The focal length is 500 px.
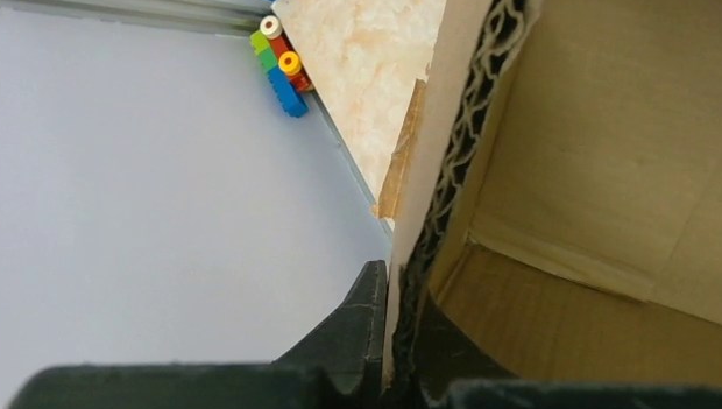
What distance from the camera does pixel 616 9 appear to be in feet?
0.678

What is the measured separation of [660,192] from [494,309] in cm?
9.6

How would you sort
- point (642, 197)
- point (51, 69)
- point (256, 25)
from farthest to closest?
point (256, 25) > point (51, 69) > point (642, 197)

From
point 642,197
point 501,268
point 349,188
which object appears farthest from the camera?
point 349,188

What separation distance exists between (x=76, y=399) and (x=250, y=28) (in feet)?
2.371

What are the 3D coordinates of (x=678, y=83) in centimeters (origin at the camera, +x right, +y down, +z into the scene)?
(13.7, -5.2, 20.9)

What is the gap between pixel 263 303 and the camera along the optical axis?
0.495 meters

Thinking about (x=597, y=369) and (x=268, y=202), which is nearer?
(x=597, y=369)

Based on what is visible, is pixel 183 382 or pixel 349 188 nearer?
pixel 183 382

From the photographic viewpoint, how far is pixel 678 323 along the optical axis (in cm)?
23.7

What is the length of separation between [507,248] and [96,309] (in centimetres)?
32.9

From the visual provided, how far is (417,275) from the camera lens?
3.28 inches

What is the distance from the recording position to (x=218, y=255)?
1.633 feet

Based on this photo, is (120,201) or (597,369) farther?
(120,201)

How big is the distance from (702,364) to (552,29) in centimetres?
16.7

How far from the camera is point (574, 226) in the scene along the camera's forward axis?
248 millimetres

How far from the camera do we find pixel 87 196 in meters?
0.460

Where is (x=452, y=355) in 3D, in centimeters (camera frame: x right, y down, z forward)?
(1.6, 2.6, 8.6)

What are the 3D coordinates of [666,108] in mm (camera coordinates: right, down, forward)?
(135, -42, 214)

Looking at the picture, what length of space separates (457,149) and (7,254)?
43.4cm

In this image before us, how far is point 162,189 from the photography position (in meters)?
0.505

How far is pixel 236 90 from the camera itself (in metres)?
0.639

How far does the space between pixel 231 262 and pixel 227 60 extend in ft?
0.966
